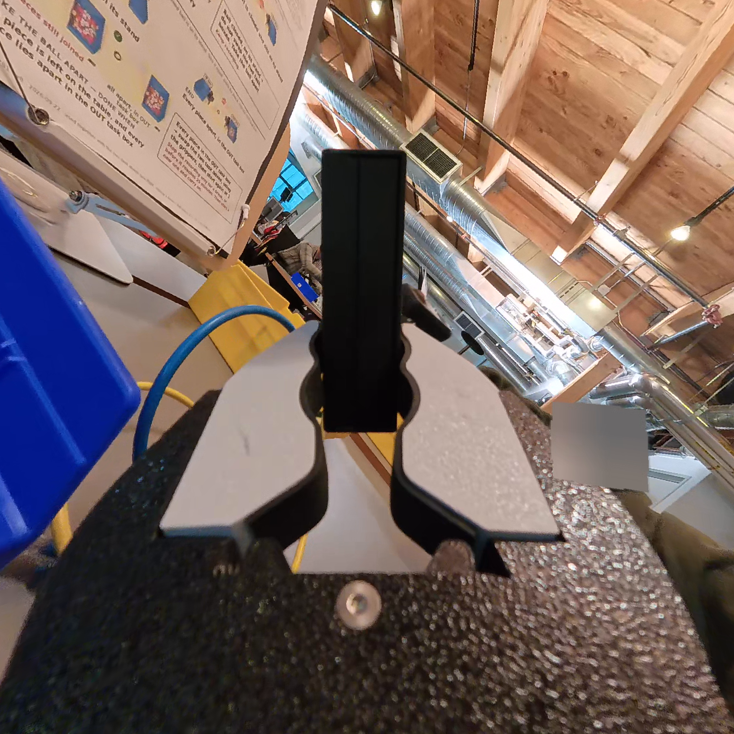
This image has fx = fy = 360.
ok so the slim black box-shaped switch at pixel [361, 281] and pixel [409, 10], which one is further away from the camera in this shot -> Pixel [409, 10], it's more distant.
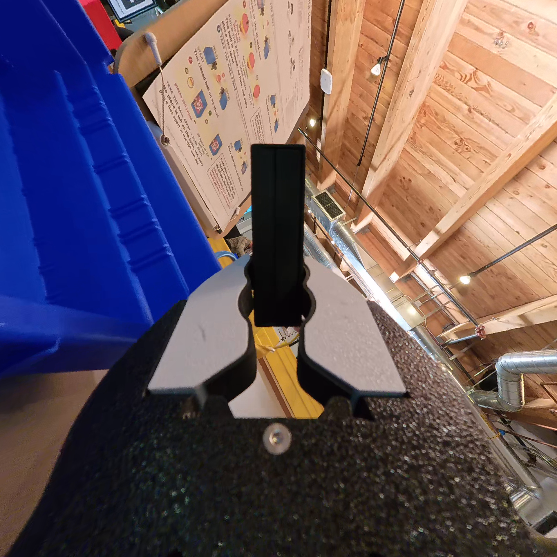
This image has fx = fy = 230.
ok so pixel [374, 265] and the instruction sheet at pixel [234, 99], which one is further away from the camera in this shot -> Pixel [374, 265], it's more distant.
